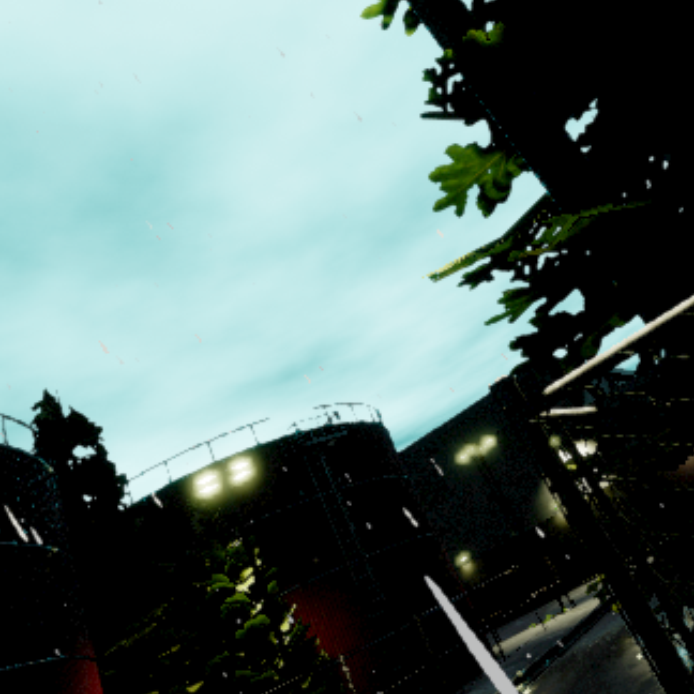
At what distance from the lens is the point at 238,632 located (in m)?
25.2

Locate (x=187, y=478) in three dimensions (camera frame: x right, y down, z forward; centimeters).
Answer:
(-716, 566, 3206)

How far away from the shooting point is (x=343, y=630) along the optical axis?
3013 cm

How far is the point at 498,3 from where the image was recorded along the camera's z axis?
354 centimetres

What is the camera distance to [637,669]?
17469mm

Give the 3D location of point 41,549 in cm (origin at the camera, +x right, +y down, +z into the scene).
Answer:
(-908, 583, 2157)

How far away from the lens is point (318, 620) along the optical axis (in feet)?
98.7

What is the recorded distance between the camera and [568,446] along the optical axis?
1620 millimetres

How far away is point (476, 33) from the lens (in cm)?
241

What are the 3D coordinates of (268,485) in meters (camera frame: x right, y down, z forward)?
(-3.51, 5.95, 32.12)

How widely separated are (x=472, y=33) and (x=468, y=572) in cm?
6393

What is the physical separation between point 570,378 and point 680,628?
1.74 feet

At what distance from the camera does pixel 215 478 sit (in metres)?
26.2

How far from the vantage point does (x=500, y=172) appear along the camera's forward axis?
3106 mm
